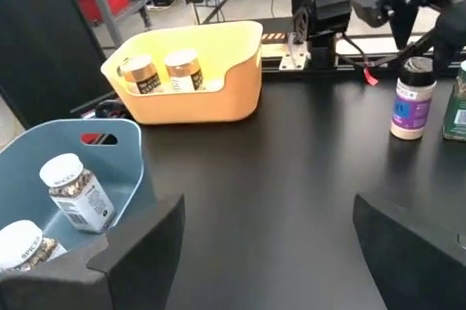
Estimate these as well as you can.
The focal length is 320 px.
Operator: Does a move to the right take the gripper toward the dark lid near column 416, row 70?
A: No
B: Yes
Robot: B
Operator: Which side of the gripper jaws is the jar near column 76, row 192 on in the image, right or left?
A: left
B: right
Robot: A
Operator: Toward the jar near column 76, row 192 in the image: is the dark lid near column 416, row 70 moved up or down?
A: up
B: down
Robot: B
